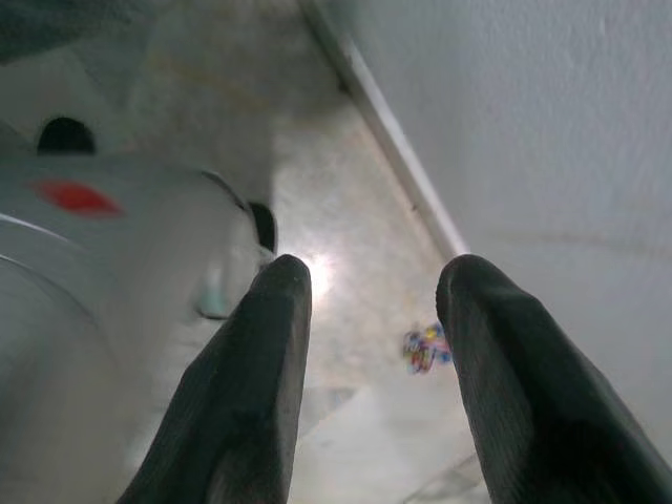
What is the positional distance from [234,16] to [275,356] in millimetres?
607

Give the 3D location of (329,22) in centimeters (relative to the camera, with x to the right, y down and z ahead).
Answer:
(-0.9, -25.9, 48.4)

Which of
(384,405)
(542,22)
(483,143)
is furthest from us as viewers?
(384,405)

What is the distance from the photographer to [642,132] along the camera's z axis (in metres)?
0.187

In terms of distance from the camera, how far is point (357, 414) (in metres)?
0.693

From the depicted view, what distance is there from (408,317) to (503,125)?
43.2 centimetres

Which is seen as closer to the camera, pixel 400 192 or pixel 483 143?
pixel 483 143

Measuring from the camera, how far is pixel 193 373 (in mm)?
62

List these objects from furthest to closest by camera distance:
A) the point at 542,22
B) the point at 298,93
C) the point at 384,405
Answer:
the point at 384,405 → the point at 298,93 → the point at 542,22

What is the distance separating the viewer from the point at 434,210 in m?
0.530

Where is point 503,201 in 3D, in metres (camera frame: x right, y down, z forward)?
(0.133, -0.039, 0.342)

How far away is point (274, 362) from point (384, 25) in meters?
0.365

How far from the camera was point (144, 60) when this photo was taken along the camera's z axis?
564 millimetres

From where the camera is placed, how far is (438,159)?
1.377 feet

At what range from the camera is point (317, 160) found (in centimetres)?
60.7

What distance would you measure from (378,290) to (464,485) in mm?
397

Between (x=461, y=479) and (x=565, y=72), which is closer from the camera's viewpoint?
(x=565, y=72)

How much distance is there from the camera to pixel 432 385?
0.700 metres

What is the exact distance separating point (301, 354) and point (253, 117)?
21.98 inches

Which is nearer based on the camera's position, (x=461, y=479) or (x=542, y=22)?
(x=542, y=22)

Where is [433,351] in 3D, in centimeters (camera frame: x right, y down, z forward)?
(15.3, 16.2, 68.5)

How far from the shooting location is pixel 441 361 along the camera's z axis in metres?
0.690

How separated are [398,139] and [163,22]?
34.9 centimetres
